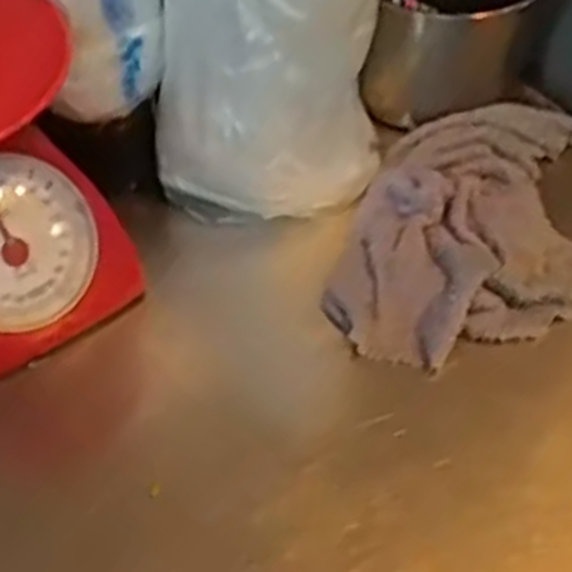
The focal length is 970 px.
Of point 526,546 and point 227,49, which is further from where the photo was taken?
point 227,49

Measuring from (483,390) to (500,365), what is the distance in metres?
0.021

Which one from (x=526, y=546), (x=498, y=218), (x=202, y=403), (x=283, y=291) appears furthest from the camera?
(x=202, y=403)

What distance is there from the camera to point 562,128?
0.726 m

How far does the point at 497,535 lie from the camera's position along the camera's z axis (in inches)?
21.54

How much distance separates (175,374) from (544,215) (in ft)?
1.155

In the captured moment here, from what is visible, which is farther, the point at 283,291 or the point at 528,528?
the point at 283,291

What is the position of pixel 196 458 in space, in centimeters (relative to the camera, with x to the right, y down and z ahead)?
(-8.5, 16.5, 90.7)

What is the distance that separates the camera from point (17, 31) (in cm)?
58.0

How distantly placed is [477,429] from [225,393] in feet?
1.096

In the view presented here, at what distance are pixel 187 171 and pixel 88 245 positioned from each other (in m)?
0.094

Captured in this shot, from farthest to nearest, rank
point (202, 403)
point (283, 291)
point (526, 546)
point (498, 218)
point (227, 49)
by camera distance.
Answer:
point (202, 403)
point (283, 291)
point (498, 218)
point (227, 49)
point (526, 546)

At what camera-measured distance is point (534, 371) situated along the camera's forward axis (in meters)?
0.599

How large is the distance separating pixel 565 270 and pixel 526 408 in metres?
0.111

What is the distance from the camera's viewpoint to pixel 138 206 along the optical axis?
740mm

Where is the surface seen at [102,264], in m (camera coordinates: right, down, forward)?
(-0.116, -0.013, 0.618)

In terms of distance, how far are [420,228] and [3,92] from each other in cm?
28.0

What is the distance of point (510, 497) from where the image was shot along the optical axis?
0.559m

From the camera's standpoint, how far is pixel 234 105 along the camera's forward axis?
62.1 cm

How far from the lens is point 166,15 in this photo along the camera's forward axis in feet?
2.035

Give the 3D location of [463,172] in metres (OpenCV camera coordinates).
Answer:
(0.125, -0.078, 0.701)

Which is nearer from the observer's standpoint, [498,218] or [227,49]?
[227,49]

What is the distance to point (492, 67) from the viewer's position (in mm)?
708
